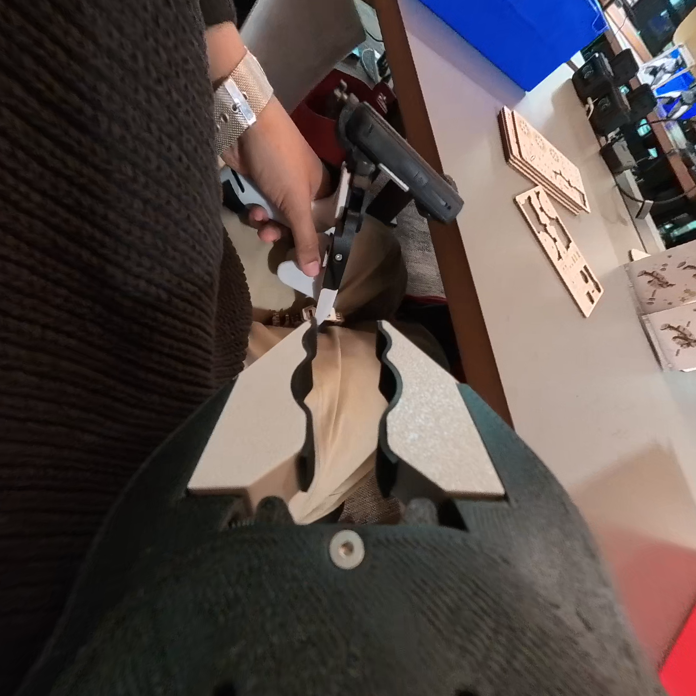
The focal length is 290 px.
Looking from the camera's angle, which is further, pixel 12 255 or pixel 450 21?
pixel 450 21

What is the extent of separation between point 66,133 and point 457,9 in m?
0.520

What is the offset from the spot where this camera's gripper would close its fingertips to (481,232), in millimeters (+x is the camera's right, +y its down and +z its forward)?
(130, -97, 131)

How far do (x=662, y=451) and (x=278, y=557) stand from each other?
49.9 centimetres

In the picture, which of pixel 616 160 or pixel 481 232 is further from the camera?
pixel 616 160

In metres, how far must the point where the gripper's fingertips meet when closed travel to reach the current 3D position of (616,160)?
0.807

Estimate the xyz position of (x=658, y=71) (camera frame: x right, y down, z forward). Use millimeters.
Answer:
(1615, -1436, 1519)

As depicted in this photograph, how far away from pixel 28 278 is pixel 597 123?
98.0cm

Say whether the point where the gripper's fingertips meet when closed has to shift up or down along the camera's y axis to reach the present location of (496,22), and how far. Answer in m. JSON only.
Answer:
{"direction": "up", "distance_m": 0.416}

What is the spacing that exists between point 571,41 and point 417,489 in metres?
0.645

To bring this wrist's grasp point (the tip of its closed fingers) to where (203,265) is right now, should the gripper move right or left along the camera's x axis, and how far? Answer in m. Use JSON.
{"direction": "left", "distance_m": 0.061}

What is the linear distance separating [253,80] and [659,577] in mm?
508

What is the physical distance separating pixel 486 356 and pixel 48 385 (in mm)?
257

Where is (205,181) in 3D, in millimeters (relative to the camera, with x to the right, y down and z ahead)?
(-56, -65, 115)

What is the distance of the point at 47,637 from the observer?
0.089 m

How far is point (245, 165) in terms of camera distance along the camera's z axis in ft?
0.687

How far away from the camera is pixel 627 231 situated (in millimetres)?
556

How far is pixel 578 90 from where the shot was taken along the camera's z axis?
0.662 meters

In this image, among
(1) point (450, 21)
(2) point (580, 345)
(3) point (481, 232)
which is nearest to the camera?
(3) point (481, 232)

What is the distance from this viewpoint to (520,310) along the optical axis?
0.278 metres

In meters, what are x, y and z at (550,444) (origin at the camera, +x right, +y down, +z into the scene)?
(0.168, 0.080, 0.242)

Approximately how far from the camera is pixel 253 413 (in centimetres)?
8.1

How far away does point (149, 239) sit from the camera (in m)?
0.103

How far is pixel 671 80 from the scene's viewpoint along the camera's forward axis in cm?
152.2

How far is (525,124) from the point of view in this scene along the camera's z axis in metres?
0.396

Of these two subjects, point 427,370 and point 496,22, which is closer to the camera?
point 427,370

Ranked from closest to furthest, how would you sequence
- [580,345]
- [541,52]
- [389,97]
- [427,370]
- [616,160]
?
[427,370] < [580,345] < [541,52] < [616,160] < [389,97]
